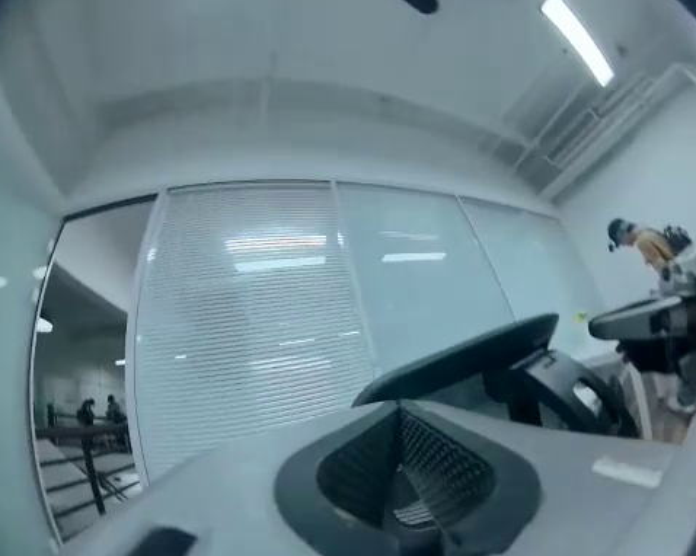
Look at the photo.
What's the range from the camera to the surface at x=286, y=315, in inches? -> 38.9 in
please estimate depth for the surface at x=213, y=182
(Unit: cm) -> 126.0 cm
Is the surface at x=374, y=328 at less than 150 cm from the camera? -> Yes
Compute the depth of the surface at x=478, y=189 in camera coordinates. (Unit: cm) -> 185.4 cm
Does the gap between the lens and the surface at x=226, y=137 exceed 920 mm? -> Yes
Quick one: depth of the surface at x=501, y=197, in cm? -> 191.9 cm
